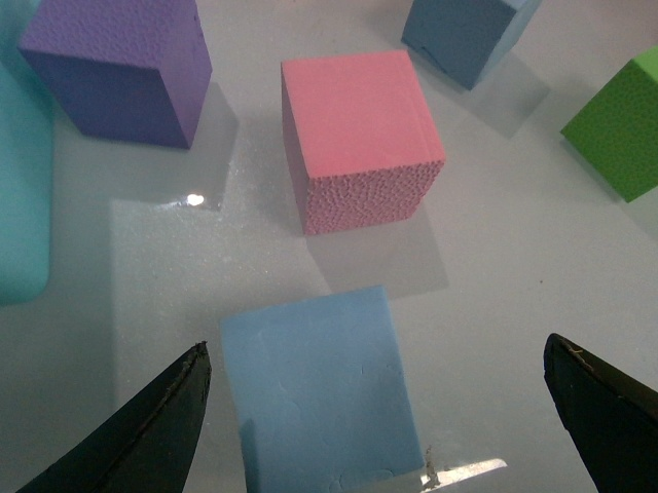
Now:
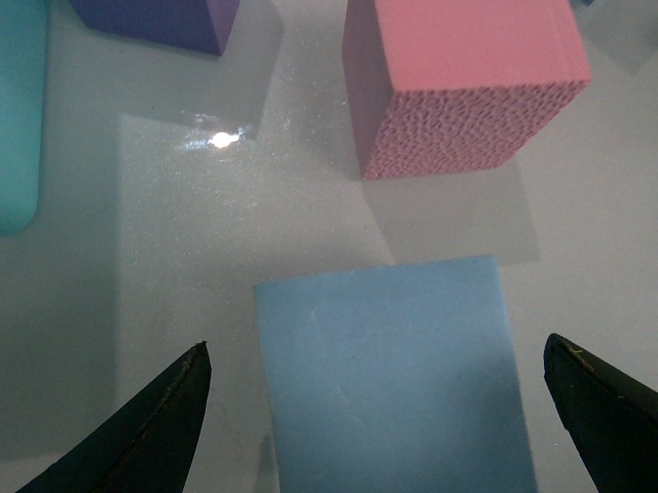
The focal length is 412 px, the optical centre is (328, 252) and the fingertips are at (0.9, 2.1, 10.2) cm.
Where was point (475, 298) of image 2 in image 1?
[371, 316]
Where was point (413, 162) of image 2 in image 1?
[340, 221]
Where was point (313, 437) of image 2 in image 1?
[262, 417]
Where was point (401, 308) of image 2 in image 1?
[320, 326]
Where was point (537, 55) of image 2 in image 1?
[407, 146]
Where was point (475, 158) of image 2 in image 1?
[387, 213]
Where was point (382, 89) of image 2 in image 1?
[304, 175]
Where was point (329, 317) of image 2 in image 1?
[270, 336]
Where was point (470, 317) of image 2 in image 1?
[368, 328]
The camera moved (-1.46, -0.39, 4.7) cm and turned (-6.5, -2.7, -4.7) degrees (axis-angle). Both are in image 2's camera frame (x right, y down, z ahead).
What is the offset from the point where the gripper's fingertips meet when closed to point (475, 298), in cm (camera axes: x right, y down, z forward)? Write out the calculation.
In image 1: (371, 316)
Lens distortion: small
With the camera's turn undone = (371, 316) rotated by (6.5, 2.7, 4.7) degrees = (387, 273)
Parallax in x = 387 - 475 = -88 px
Pixels from centre = 387 - 328 = 59 px
Depth = (focal length * move right - pixels from centre * move ahead) / parallax = (412 * (-1.46) - 59 * 4.7) / (-88) = (-601.52 - 277.3) / (-88) = -878.82 / (-88) = 10.0 cm
Right of the camera = (x - centre x) * depth / focal length = (475 - 328) * 10.0 / 412 = 3.6 cm
Down from the camera = (y - centre y) * depth / focal length = (298 - 252) * 10.0 / 412 = 1.1 cm
From the fingertips = (right, down, depth) - fingertips = (3.6, 1.1, 10.0) - (0.9, 2.1, 10.2) = (2.7, -1.0, -0.2) cm
Would closing now pinch that exact spot? maybe
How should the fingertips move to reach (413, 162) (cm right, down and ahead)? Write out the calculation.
In image 1: (340, 221)
Lens distortion: small
With the camera's turn undone = (340, 221) rotated by (6.5, 2.7, 4.7) degrees = (364, 175)
Parallax in x = 364 - 413 = -49 px
Pixels from centre = 364 - 328 = 36 px
Depth = (focal length * move right - pixels from centre * move ahead) / parallax = (412 * (-1.46) - 36 * 4.7) / (-49) = (-601.52 - 169.2) / (-49) = -770.72 / (-49) = 15.7 cm
Right of the camera = (x - centre x) * depth / focal length = (413 - 328) * 15.7 / 412 = 3.2 cm
Down from the camera = (y - centre y) * depth / focal length = (162 - 252) * 15.7 / 412 = -3.4 cm
From the fingertips = (right, down, depth) - fingertips = (3.2, -3.4, 15.7) - (0.9, 2.1, 10.2) = (2.3, -5.5, 5.5) cm
Would closing now pinch that exact spot? no
